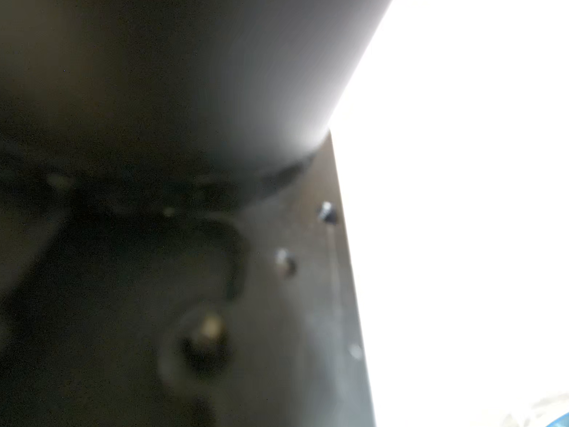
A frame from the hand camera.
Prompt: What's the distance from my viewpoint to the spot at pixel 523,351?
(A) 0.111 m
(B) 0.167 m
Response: (B)

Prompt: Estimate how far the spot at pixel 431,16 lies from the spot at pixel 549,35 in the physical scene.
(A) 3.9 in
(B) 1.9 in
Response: (A)

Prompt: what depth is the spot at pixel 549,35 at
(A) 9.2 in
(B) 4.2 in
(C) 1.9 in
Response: (A)

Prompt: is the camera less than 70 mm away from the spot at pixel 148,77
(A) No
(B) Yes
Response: (B)

